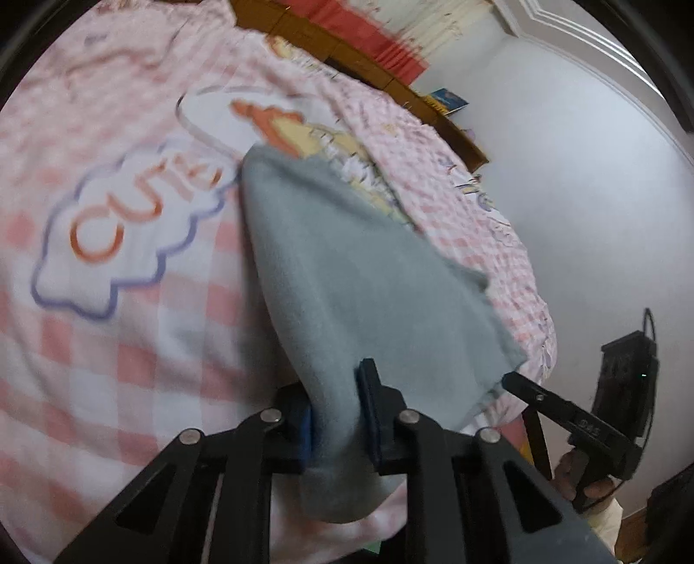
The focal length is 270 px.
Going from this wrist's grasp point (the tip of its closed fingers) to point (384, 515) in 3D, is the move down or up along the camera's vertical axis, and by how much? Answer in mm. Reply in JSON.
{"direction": "down", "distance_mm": 95}

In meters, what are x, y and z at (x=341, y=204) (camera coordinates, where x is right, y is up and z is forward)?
(0.004, 0.062, 0.172)

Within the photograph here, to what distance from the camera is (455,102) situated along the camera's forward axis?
79.90 inches

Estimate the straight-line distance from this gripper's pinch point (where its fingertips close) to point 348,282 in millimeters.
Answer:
45

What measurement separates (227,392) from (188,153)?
14.5 centimetres

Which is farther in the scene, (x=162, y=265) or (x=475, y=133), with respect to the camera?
(x=475, y=133)

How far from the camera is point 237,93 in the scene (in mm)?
254

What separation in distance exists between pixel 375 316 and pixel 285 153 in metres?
0.125

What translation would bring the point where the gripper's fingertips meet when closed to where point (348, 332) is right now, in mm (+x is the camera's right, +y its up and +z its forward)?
(7, 17, 1)

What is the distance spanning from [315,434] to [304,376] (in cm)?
2.2

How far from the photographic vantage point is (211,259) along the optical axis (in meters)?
0.107

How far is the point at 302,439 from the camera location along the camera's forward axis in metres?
0.071

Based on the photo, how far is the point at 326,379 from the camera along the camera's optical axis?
0.304 feet

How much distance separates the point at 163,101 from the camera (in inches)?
6.39

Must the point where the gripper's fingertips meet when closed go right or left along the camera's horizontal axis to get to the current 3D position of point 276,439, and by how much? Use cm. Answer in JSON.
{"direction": "left", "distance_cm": 1.8}

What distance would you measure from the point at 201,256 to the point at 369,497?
4.81 inches

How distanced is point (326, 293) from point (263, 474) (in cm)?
8.9

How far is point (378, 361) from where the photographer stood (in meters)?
0.139

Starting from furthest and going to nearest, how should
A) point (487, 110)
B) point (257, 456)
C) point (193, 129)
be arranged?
point (487, 110) > point (193, 129) > point (257, 456)

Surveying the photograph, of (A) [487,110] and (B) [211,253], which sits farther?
(A) [487,110]

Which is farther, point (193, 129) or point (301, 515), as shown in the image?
point (193, 129)

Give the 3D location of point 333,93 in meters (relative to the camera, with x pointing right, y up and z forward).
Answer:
(-0.004, 0.426, 0.442)

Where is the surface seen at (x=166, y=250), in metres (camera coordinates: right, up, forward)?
(-0.072, 0.019, 0.095)

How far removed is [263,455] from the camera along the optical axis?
0.060m

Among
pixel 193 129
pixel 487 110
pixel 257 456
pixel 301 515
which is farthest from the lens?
pixel 487 110

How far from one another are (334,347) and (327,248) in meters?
0.061

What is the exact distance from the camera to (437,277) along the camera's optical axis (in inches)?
8.30
